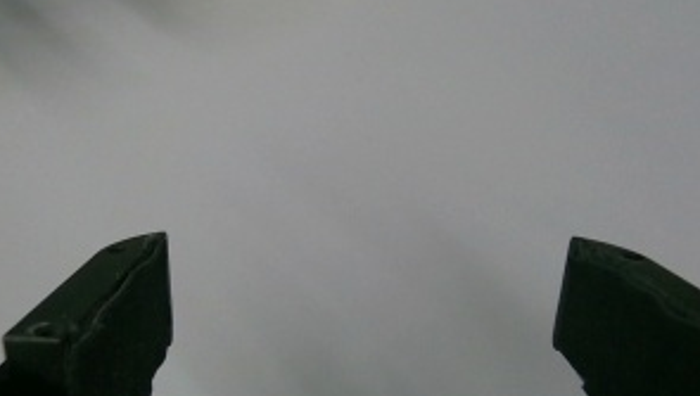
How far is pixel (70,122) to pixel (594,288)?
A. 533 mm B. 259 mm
B
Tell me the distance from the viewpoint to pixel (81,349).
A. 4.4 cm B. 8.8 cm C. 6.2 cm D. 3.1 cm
C
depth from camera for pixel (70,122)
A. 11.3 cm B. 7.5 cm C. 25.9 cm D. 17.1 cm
C
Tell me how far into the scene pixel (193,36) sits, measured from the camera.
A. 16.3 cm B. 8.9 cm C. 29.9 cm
C
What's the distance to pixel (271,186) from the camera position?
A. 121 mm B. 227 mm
B
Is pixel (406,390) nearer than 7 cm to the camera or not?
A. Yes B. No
B
